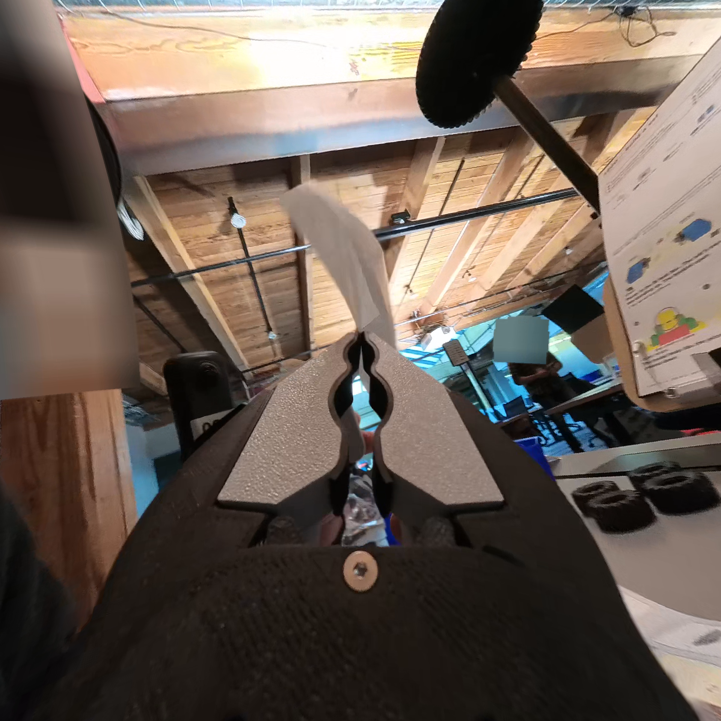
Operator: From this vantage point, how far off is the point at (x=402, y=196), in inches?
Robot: Around 135.3 in
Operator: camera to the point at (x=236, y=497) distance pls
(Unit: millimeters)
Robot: Around 64 mm
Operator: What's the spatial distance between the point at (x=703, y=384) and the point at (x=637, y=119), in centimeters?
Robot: Around 547.3 cm
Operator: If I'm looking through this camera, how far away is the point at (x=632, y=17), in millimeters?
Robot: Around 2058 mm
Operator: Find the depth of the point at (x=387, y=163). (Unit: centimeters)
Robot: Around 299.7 cm
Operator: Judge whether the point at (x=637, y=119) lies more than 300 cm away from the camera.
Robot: Yes
